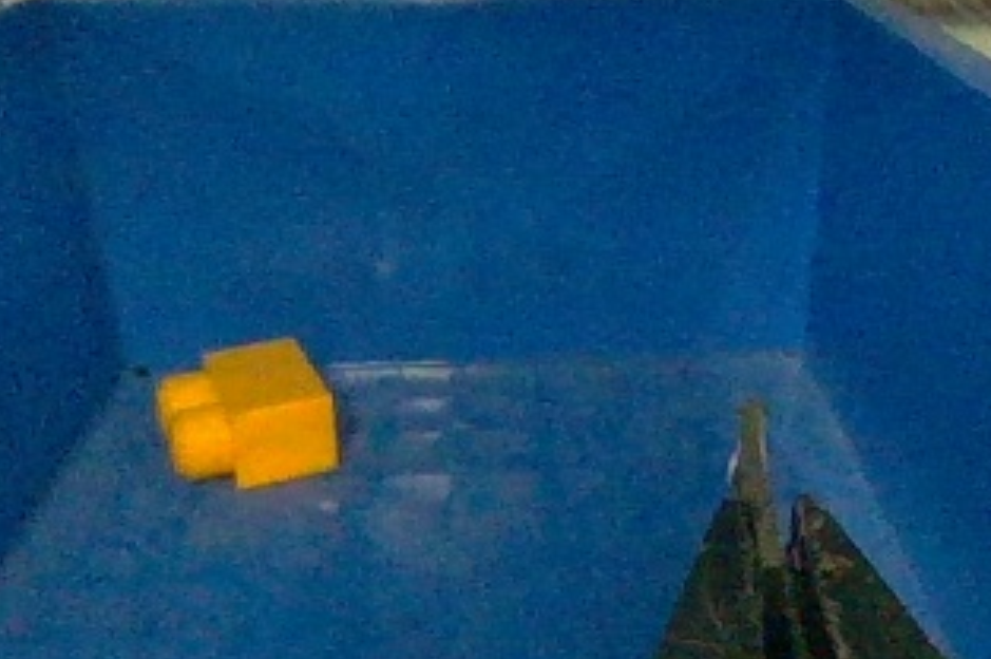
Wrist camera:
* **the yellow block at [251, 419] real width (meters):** 0.063
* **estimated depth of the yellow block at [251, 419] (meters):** 0.480
